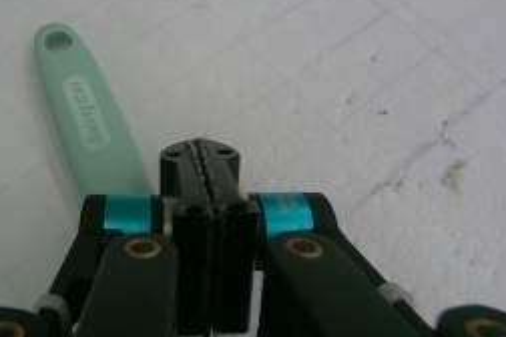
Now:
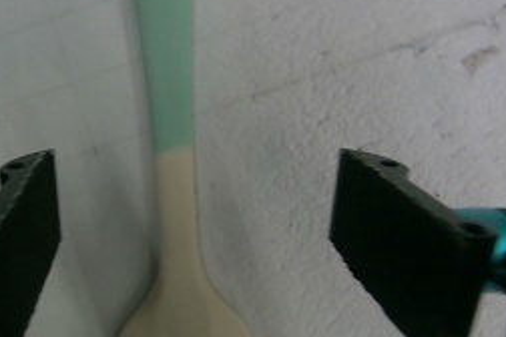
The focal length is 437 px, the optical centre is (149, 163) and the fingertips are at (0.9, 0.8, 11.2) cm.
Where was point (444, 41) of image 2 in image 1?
[414, 169]
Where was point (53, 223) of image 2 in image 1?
out of view
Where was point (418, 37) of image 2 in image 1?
[389, 173]
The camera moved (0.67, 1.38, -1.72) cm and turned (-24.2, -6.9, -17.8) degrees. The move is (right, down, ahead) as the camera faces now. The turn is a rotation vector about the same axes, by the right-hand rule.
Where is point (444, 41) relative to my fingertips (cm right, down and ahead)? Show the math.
In image 1: (414, 169)
Lens distortion: small
With the camera's turn undone = (414, 169) rotated by (24.2, 6.9, 17.8) degrees = (520, 75)
Parallax in x = 520 - 444 = 76 px
Pixels from centre = 520 - 149 = 371 px
Depth = (focal length · move right - pixels from centre · move ahead) / parallax = (437 · 0.67 - 371 · (-1.72)) / 76 = (292.79 - (-638.12)) / 76 = 930.91 / 76 = 12.2 cm
Right of the camera = (x - centre x) · depth / focal length = (444 - 149) · 12.2 / 437 = 8.2 cm
Down from the camera = (y - centre y) · depth / focal length = (41 - 163) · 12.2 / 437 = -3.4 cm
From the fingertips = (right, down, depth) - fingertips = (8.2, -3.4, 12.2) - (0.9, 0.8, 11.2) = (7.3, -4.2, 1.0) cm
Between the fingers? no
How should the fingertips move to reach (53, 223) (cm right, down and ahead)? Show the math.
In image 1: out of view, so can't triangulate
Estimated depth ≈ 9.9 cm
Right of the camera = (x - centre x) · depth / focal length = (53 - 149) · 9.9 / 437 = -2.2 cm
Down from the camera = (y - centre y) · depth / focal length = (223 - 163) · 9.9 / 437 = 1.4 cm
From the fingertips = (right, down, depth) - fingertips = (-2.2, 1.4, 9.9) - (0.9, 0.8, 11.2) = (-3.1, 0.6, -1.3) cm
Between the fingers? maybe
